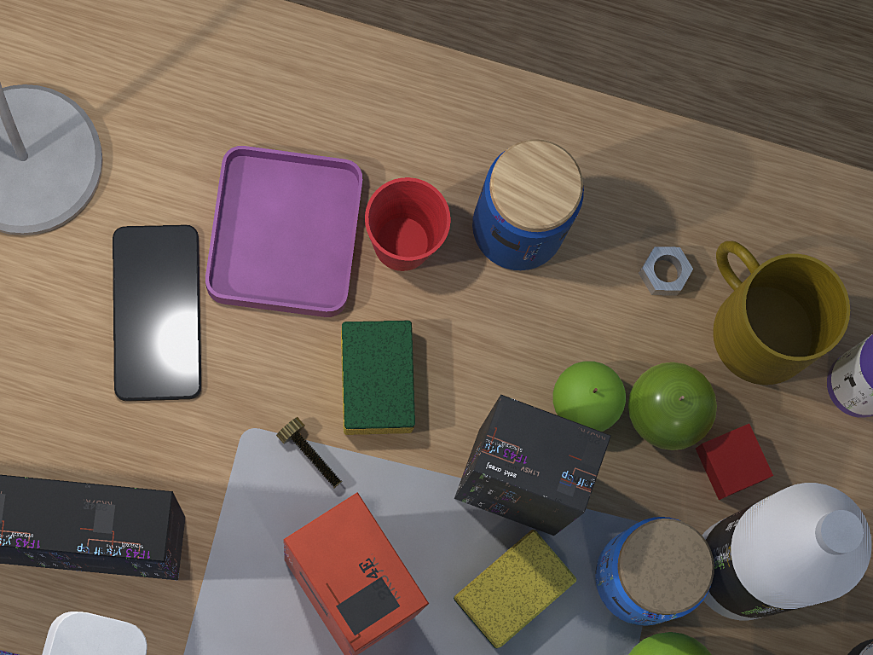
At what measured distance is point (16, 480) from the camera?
1.460m

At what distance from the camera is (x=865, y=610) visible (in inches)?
65.67

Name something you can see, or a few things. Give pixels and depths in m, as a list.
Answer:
- jar [655, 571]: 1.545 m

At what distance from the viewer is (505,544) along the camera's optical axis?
165.7 centimetres

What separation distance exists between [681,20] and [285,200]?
1.109 m

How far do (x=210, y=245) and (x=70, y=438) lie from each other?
201 mm

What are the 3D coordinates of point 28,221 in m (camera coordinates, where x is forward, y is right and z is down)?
(1.666, -0.347, -0.090)

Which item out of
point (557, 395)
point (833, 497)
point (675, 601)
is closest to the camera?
point (833, 497)

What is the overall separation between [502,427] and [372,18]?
124.4cm

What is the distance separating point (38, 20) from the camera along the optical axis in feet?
5.647

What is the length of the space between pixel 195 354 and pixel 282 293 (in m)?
0.091

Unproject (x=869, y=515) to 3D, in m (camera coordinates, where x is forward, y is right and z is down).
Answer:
(1.685, 0.372, 0.162)

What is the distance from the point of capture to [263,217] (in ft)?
5.567

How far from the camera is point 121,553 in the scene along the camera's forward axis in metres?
1.455

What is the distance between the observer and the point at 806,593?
142.3 centimetres

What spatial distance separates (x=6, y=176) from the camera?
1672 millimetres

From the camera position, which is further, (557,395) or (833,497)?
(557,395)

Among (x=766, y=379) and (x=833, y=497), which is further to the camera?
(x=766, y=379)
